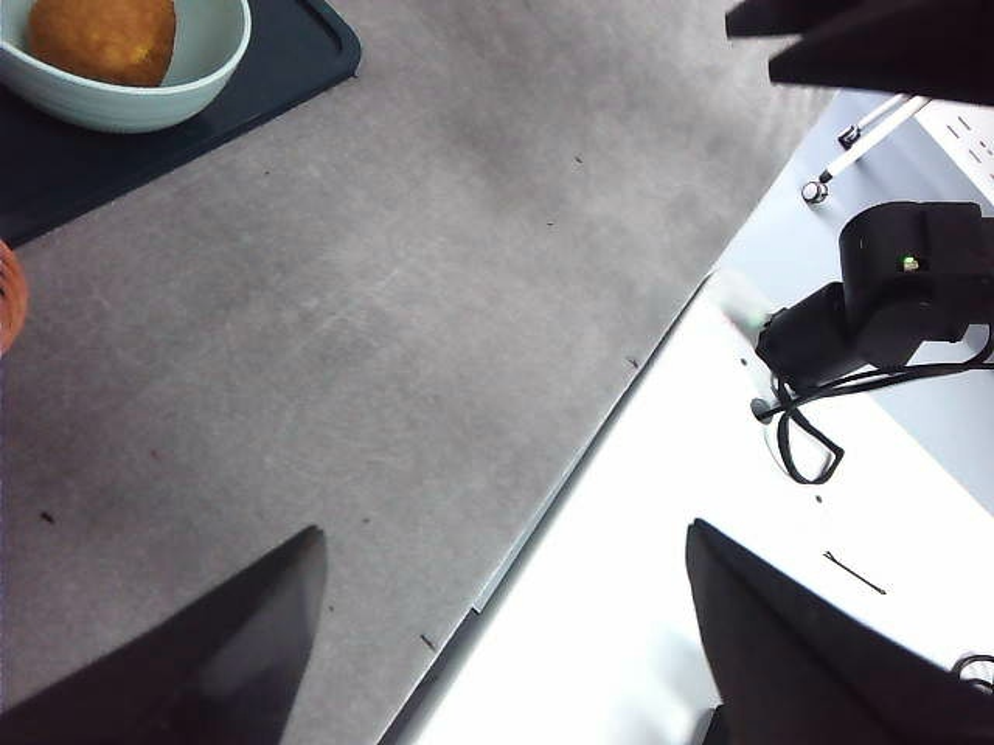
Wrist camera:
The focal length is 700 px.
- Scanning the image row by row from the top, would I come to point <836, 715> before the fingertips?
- No.
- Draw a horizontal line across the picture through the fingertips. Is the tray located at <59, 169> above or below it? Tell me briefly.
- The tray located at <59, 169> appears above the fingertips in the picture.
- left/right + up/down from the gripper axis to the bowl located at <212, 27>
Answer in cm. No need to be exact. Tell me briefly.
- You'd move 15 cm left and 11 cm up.
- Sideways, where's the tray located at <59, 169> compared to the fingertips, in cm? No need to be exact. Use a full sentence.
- The lateral move that lines the hand up with the tray located at <59, 169> is 20 cm left.
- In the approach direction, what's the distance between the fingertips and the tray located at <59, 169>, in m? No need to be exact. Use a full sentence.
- In the pointing direction, the distance still to close between the jaws and the tray located at <59, 169> is 0.22 m.
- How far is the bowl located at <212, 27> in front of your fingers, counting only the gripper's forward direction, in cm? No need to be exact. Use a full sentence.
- The axial distance from the jaws to the bowl located at <212, 27> is 28 cm.
